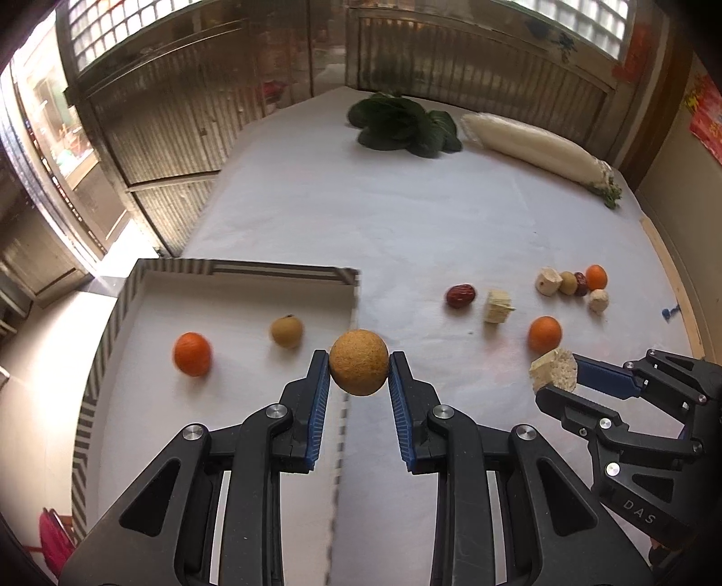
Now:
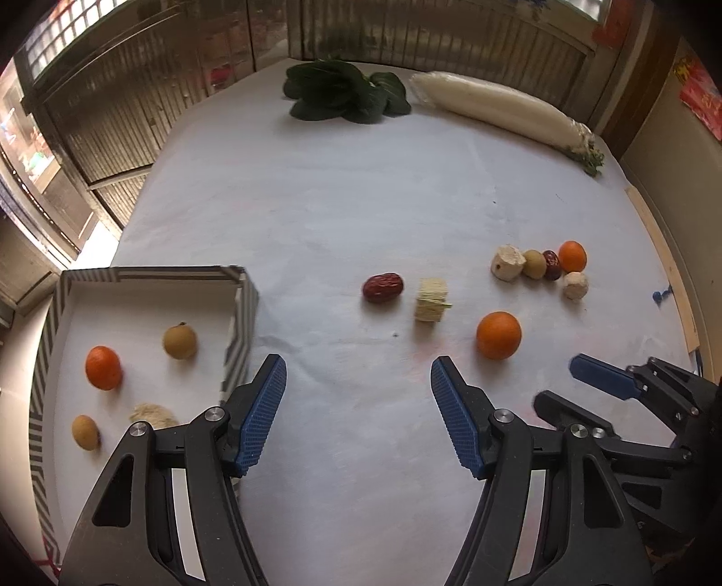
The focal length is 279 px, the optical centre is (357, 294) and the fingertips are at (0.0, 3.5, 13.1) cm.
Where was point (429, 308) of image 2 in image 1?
[499, 311]
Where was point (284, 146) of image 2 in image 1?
[355, 171]
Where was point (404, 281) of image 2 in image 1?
[476, 291]
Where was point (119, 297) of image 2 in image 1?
[204, 289]
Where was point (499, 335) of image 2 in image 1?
[546, 334]
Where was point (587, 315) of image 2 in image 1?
[607, 325]
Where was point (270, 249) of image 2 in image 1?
[361, 259]
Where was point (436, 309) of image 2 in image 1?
[503, 312]
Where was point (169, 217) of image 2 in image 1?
[253, 222]
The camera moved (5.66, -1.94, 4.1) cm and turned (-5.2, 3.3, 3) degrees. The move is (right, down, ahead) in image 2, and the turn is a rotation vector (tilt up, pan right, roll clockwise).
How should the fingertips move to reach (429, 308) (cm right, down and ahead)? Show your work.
Same point in image 1: (499, 311)
Lens distortion: too large to triangulate
Estimated depth ≈ 16.8 cm
Right of the camera ≈ 4.5 cm
Down from the camera ≈ 0.9 cm
Offset = (right, down, depth) − fingertips = (4.5, 0.9, 16.8) − (0.0, 3.5, 13.1) = (4.5, -2.6, 3.7) cm
Would closing now pinch that exact spot? no
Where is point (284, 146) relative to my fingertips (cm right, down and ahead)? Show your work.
Same point in image 1: (355, 171)
Lens distortion: too large to triangulate
Estimated depth ≈ 27.3 cm
Right of the camera ≈ -8.2 cm
Down from the camera ≈ -16.5 cm
Offset = (right, down, depth) − fingertips = (-8.2, -16.5, 27.3) − (0.0, 3.5, 13.1) = (-8.2, -20.0, 14.2) cm
Would closing now pinch that exact spot? no
